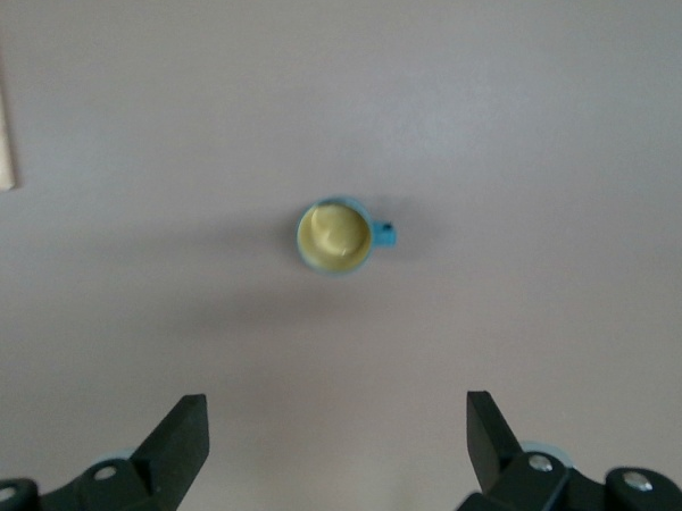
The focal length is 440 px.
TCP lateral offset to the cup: 2.2 cm to the left
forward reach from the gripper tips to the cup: 39.5 cm
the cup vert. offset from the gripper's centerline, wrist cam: 2.3 cm up
